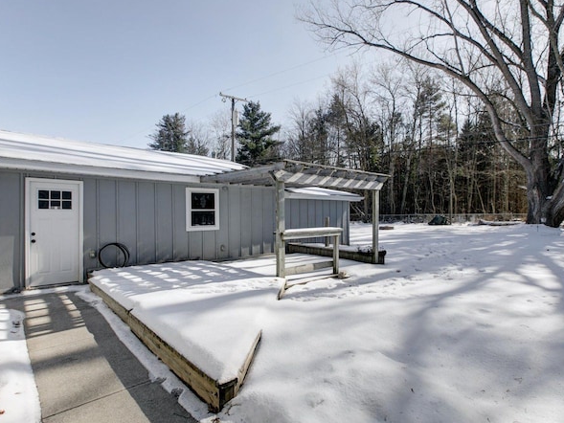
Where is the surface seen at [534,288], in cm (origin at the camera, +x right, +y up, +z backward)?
(385, -117, -462)

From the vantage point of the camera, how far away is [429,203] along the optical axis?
2754cm

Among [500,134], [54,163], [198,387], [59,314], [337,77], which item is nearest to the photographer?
[198,387]

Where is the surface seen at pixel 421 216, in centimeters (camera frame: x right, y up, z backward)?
(1040, -39, -2262)

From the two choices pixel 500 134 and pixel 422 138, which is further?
pixel 422 138

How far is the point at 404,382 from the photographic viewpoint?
2.20 m

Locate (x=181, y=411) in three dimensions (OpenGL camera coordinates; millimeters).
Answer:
(-669, -1336, -2052)

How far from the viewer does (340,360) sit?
2.48 m

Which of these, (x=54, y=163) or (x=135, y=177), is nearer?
(x=54, y=163)

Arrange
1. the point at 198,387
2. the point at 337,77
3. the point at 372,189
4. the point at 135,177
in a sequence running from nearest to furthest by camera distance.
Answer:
the point at 198,387, the point at 135,177, the point at 372,189, the point at 337,77

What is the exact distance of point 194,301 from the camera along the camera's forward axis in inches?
138

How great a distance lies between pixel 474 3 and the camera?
12.8 m

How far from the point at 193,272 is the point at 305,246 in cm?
324

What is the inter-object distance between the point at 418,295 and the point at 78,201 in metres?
5.74

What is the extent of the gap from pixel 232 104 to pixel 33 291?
47.2 ft

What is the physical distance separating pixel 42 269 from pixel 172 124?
1138 inches

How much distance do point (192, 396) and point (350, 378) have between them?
1.15 metres

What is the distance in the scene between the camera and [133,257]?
19.5 feet

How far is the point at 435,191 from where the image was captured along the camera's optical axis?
2703cm

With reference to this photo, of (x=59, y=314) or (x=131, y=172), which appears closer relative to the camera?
(x=59, y=314)

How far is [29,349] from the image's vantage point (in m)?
2.91

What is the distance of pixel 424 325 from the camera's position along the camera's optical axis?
3.23 metres

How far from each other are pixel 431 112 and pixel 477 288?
2373 cm
